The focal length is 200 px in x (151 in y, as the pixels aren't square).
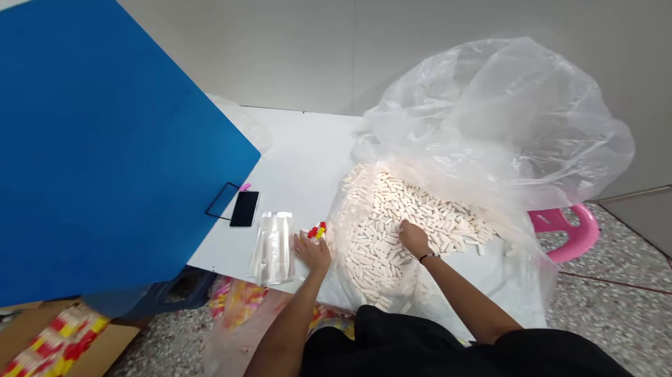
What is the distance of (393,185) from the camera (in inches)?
27.36

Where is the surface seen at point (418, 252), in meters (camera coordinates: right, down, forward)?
(0.193, 0.197, 0.494)

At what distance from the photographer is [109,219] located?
610 mm

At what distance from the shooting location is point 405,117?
0.64 meters

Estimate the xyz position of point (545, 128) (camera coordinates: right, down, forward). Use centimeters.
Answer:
(51.5, -19.7, 48.9)

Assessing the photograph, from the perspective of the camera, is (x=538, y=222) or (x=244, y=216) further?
(x=538, y=222)

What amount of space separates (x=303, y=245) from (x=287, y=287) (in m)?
0.16

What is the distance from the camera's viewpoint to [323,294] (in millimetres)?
594

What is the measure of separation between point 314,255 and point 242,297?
2.545 ft

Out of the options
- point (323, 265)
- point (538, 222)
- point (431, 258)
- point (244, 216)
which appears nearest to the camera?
point (431, 258)

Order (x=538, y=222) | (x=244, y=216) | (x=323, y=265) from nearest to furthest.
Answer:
(x=323, y=265)
(x=244, y=216)
(x=538, y=222)

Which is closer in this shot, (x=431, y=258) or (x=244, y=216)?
(x=431, y=258)

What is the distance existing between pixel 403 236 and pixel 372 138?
1.556 ft

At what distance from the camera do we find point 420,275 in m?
0.59

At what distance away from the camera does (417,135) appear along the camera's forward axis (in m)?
0.67

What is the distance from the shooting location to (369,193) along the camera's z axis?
65.7 centimetres

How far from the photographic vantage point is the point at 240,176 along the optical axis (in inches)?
28.66

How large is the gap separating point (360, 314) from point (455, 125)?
0.72 meters

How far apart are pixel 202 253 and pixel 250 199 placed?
0.869ft

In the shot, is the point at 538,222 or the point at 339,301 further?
the point at 538,222

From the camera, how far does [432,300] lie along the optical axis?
1.849ft

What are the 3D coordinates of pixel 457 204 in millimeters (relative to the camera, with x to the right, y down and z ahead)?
(402, 66, 680)

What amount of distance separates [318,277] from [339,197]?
12.19 inches
